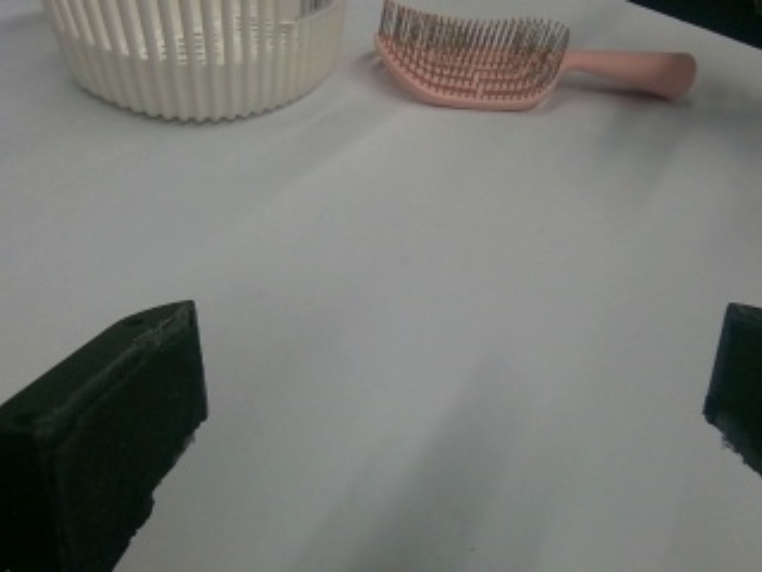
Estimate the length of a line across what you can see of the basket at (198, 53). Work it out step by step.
True span ~ 12.8 cm
Edge pixels: (67, 60), (336, 60)
Span in pixels = 336 - 67 = 269 px
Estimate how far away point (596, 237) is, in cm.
25.2
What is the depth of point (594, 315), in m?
0.216
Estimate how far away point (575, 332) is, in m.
0.208
